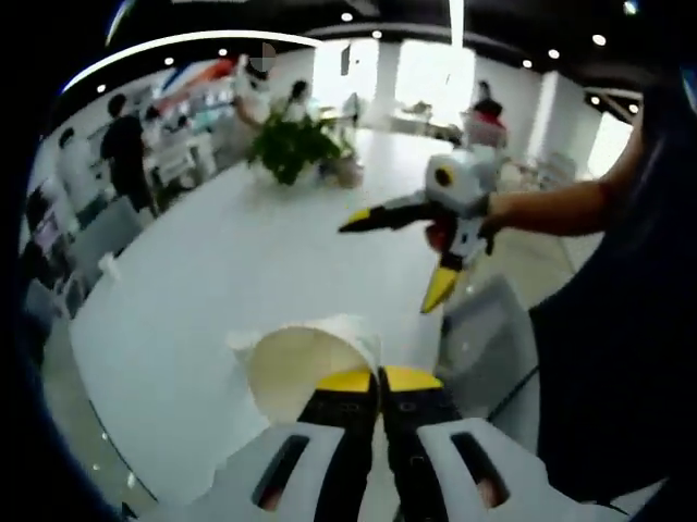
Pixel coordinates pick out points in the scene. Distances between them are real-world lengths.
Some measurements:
The distance from the spot at pixel <337, 177> to the spot at pixel <408, 123> is 254.0 cm.
Of the spot at pixel <337, 177> and the spot at pixel <325, 308>, the more distant from the viewpoint is the spot at pixel <337, 177>.
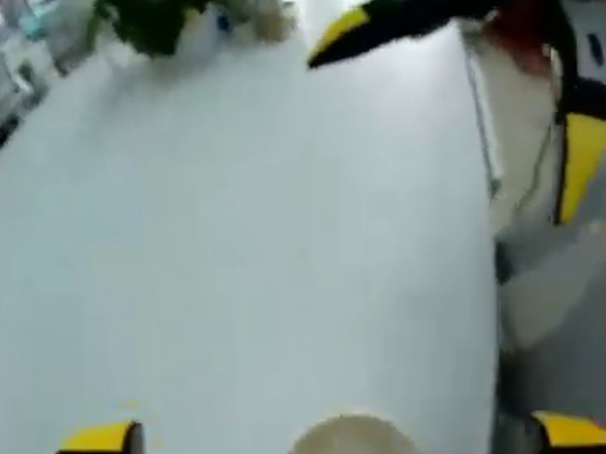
The distance from the spot at pixel <93, 282> to the spot at pixel <571, 206> is 45.3 cm.
Of the spot at pixel <473, 209> and the spot at pixel <133, 368>, the more distant from the viewpoint is the spot at pixel <473, 209>.
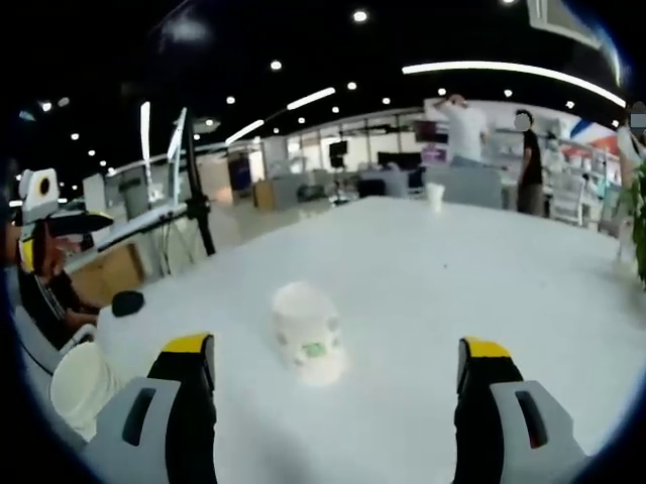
The distance from the spot at pixel <380, 203> to the spot at pixel <292, 151> is 501.4 cm.
Of the spot at pixel <380, 203> and the spot at pixel <268, 278>, the more distant from the viewpoint is the spot at pixel <380, 203>.
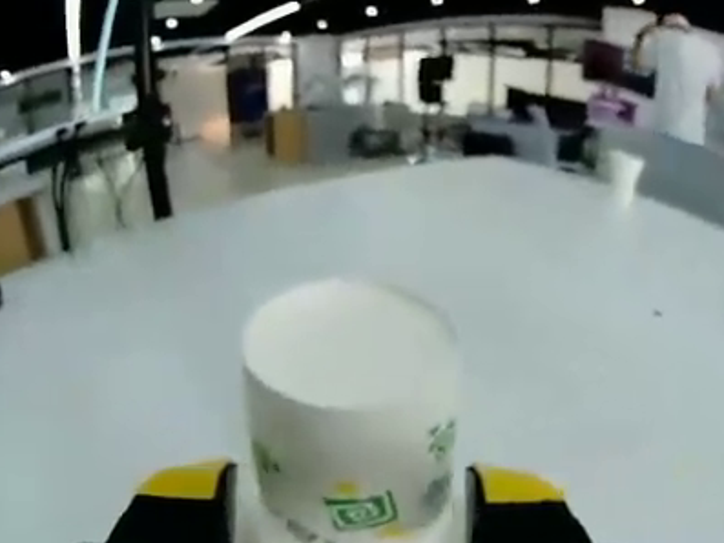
The distance from the spot at pixel <526, 13> to the spot at pixel <210, 132> is 478.0 cm.
Of the spot at pixel <526, 13> and the spot at pixel <495, 387>, the more distant from the viewpoint is the spot at pixel <526, 13>.
